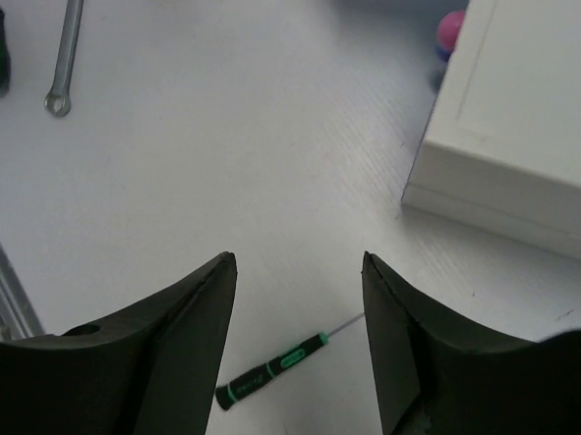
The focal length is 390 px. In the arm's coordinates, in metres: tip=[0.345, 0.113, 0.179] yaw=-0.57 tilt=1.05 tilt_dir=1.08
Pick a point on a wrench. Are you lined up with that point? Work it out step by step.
Wrench: at (57, 98)
Where the gripper would land if lowered vertically: (334, 272)
Offset right in the picture ≈ -0.269 m
Offset up in the picture ≈ 0.164 m
Picture right, in the arm's axes = (cos(yaw), sin(yaw)) = (cos(-0.57), sin(-0.57)) = (0.842, -0.540)
Picture up, in the arm's axes = (-sin(yaw), cos(yaw)) = (0.540, 0.842)
Move = offset right × picture right + offset up × picture up = -0.269 × (0.842, -0.540) + 0.164 × (0.540, 0.842) = (-0.138, 0.283) m
New position = tip + move = (0.345, 0.113) + (-0.138, 0.283) = (0.207, 0.396) m
Length of the move = √((-0.138)² + 0.283²) = 0.315 m
Lined up (within 0.02 m)? 0.315 ≥ 0.02, so no
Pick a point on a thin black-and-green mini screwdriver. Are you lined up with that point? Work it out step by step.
Thin black-and-green mini screwdriver: at (257, 378)
Where the gripper would land if lowered vertically: (334, 272)
Offset right in the picture ≈ -0.061 m
Offset up in the picture ≈ -0.083 m
Picture right, in the arm's axes = (cos(yaw), sin(yaw)) = (cos(-0.57), sin(-0.57)) = (0.842, -0.540)
Picture up, in the arm's axes = (-sin(yaw), cos(yaw)) = (0.540, 0.842)
Move = offset right × picture right + offset up × picture up = -0.061 × (0.842, -0.540) + (-0.083) × (0.540, 0.842) = (-0.096, -0.037) m
New position = tip + move = (0.345, 0.113) + (-0.096, -0.037) = (0.249, 0.076) m
Length of the move = √((-0.096)² + (-0.037)²) = 0.103 m
Lined up (within 0.02 m)? 0.103 ≥ 0.02, so no
